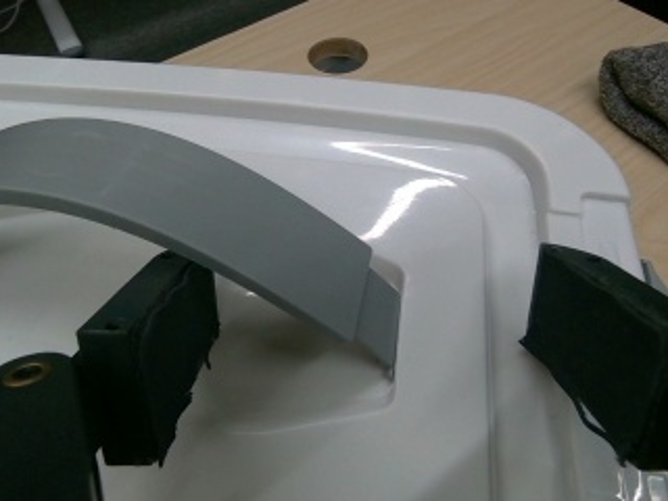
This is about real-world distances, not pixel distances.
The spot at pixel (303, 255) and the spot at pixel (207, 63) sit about 332 millimetres from each other.
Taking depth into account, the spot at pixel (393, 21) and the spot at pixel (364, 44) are 43 millimetres apart.
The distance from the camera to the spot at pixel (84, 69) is 198 millimetres.
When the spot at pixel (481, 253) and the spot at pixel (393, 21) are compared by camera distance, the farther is the spot at pixel (393, 21).
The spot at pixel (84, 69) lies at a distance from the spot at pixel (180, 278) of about 166 millimetres.
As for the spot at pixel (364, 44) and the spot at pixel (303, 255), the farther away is the spot at pixel (364, 44).
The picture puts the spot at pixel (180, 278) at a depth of 82 millimetres.
